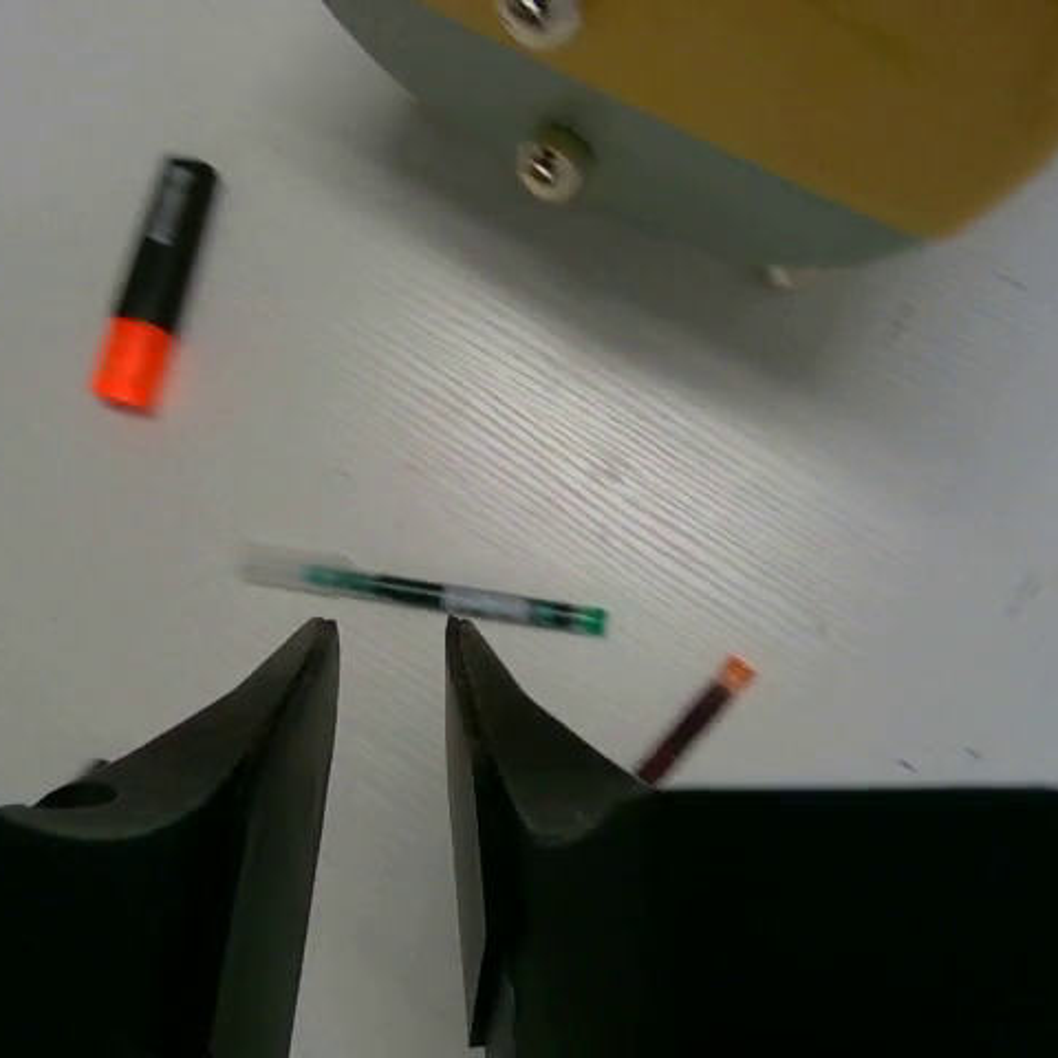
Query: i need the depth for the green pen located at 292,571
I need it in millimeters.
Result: 336 millimeters
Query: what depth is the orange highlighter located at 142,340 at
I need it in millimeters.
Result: 344 millimeters
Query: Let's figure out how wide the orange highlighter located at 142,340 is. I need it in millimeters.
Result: 23 millimeters
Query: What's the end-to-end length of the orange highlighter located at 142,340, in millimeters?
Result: 105 millimeters
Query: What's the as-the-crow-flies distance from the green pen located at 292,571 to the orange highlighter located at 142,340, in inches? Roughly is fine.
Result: 4 inches
